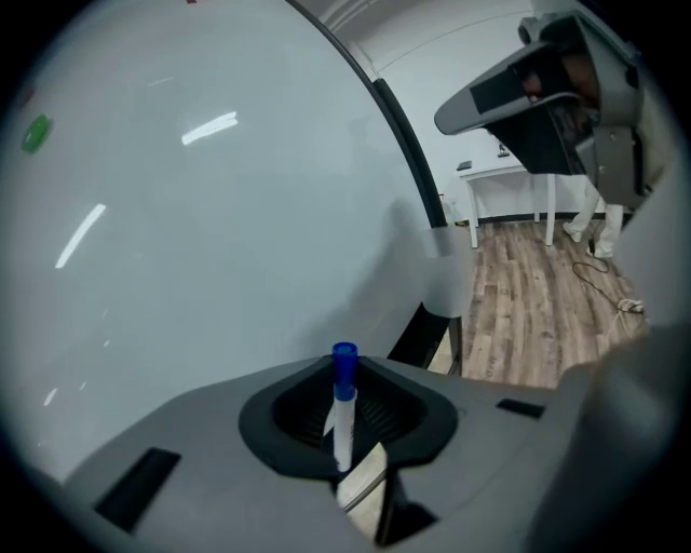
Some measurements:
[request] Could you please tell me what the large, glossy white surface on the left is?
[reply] A whiteboard
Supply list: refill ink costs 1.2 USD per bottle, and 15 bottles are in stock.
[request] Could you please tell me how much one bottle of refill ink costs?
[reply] 1.2 USD
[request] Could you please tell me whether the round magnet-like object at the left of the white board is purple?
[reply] It is actually green, not purple.
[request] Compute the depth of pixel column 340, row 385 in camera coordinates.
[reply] I'd say 100 mm.
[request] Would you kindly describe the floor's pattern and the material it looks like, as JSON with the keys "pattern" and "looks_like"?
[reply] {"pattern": "planks", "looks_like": "wood"}
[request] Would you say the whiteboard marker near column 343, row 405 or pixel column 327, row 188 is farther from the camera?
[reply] I'd go with pixel column 327, row 188.
